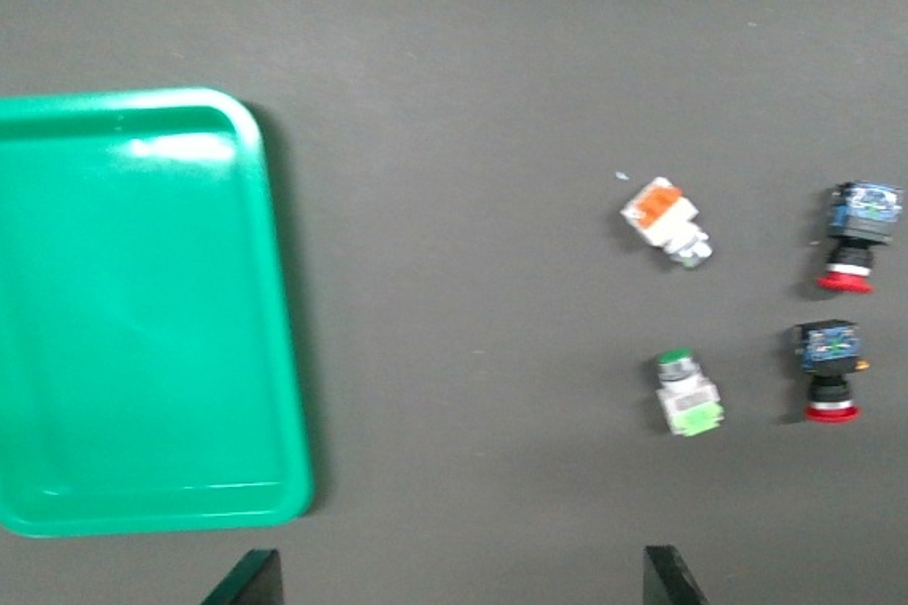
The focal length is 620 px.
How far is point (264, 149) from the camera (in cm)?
43.3
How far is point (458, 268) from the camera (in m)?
0.474
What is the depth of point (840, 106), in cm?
44.4
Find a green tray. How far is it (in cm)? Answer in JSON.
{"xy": [146, 404], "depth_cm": 50.0}
